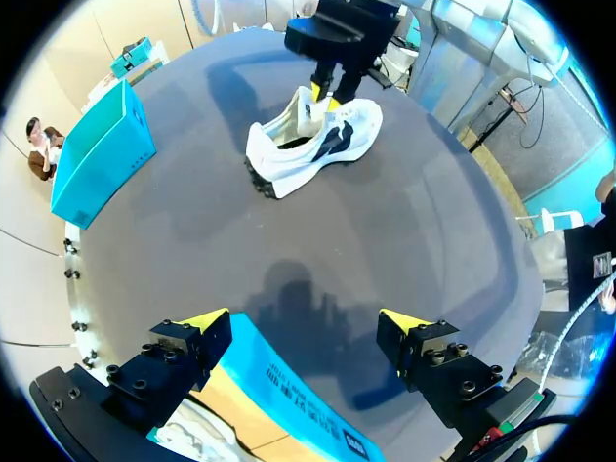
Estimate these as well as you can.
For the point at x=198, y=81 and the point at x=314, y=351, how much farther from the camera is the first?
Behind the point at x=314, y=351, at a greater camera distance, sits the point at x=198, y=81, by 186 millimetres.
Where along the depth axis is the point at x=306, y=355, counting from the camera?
Along the camera's viewing axis, the point at x=306, y=355 is 265 millimetres out.
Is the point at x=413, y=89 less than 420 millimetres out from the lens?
No
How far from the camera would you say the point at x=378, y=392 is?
The range from the camera to the point at x=378, y=392 is 245 millimetres.
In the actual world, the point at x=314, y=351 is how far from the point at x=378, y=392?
The straight-line distance between the point at x=314, y=351 and the point at x=378, y=392 is 136 millimetres.
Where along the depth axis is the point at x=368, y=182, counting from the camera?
The point at x=368, y=182 lies at roughly 353 millimetres from the camera.
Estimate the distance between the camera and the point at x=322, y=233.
From the look of it, the point at x=322, y=233 is 321 millimetres from the camera.
